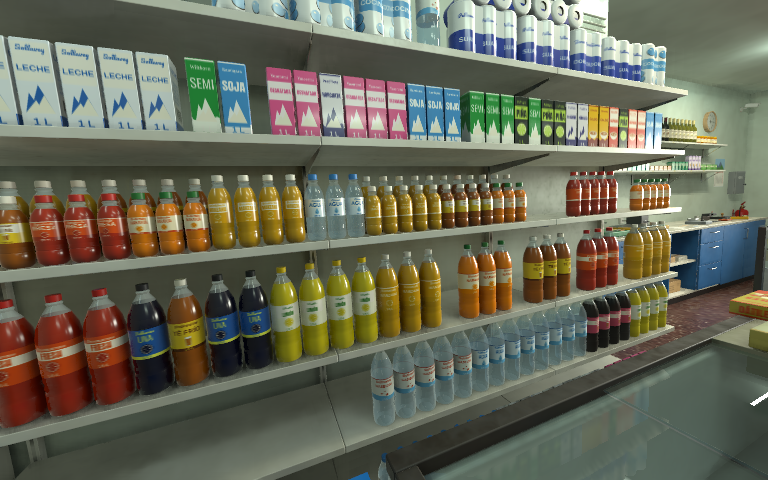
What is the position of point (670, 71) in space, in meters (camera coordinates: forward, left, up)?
(3.668, -3.660, 2.153)

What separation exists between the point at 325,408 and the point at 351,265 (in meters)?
0.646

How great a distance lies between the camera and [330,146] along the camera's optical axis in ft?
3.099

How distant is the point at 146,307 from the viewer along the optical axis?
2.640ft

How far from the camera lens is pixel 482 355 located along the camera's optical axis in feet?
4.139

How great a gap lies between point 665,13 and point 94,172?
4135mm

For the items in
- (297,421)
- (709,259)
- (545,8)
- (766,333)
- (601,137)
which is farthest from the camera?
(709,259)

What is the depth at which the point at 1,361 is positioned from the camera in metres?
0.695

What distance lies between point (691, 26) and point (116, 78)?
14.314ft

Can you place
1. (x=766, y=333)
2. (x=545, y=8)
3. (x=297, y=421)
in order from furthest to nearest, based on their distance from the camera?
(x=545, y=8)
(x=297, y=421)
(x=766, y=333)

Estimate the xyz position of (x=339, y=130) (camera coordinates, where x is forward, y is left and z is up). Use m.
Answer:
(0.949, 0.147, 0.362)

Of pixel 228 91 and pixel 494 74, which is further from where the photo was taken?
pixel 494 74

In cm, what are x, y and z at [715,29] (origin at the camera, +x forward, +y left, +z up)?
(276.2, -319.0, 202.5)

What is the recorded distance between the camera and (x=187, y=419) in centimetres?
124.9

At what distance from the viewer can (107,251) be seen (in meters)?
0.753

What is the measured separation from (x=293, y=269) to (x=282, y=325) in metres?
0.462

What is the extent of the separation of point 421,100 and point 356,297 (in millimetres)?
757

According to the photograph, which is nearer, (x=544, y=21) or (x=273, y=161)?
(x=273, y=161)

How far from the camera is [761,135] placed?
4677mm

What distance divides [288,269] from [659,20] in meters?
3.790

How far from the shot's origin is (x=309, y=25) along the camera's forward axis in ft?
2.877

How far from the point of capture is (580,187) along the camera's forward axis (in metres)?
1.408

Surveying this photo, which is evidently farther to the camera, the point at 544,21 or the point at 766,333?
the point at 544,21
